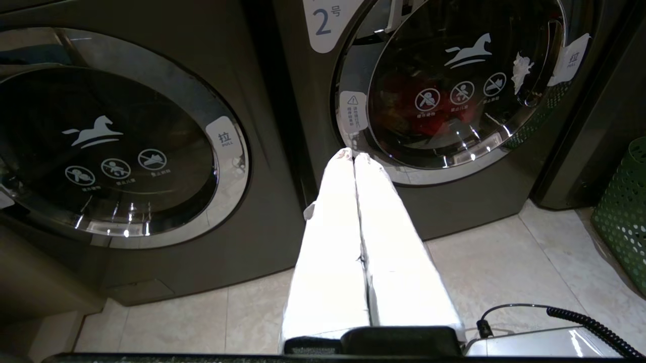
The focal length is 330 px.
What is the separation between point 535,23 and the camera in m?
0.623

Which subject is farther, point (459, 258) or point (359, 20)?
point (459, 258)

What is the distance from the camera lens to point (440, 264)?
1031 millimetres

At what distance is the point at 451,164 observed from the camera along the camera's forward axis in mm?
842

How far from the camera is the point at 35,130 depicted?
596 mm

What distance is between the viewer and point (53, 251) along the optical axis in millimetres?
834

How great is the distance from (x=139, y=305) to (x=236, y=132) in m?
0.781

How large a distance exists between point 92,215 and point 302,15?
641mm

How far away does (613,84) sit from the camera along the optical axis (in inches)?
29.60

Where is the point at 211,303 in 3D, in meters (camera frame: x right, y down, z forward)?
(-0.358, 0.381, 1.070)

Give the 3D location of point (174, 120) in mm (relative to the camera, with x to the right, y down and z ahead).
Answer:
(-280, -125, 631)

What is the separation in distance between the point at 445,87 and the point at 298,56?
1.027 feet

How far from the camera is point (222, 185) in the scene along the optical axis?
76.3cm

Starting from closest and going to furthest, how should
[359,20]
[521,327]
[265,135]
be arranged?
[359,20]
[265,135]
[521,327]

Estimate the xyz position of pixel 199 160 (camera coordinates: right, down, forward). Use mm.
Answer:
(-263, -55, 711)

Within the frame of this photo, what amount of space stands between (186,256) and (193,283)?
147mm

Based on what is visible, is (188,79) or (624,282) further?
(624,282)

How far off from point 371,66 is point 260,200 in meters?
0.423

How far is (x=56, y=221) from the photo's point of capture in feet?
2.447

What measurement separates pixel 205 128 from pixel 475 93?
1.867ft

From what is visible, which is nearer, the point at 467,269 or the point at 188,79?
the point at 188,79

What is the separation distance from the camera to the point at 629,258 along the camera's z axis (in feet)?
2.969

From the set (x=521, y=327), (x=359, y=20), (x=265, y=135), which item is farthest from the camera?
(x=521, y=327)
